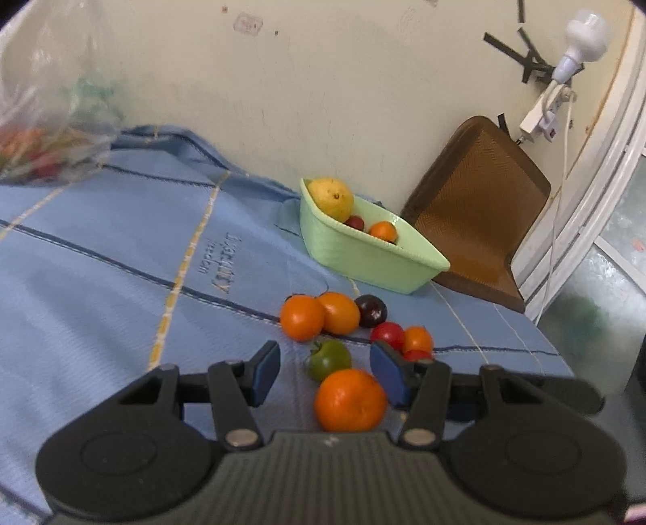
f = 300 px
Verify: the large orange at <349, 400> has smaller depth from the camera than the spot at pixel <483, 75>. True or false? True
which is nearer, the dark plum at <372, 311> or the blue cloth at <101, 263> blue cloth
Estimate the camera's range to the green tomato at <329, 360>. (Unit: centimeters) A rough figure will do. 17
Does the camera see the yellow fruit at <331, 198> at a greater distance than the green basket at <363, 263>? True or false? True
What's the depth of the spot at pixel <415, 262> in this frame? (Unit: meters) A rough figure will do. 0.29
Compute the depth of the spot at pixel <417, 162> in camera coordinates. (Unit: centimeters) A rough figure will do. 45
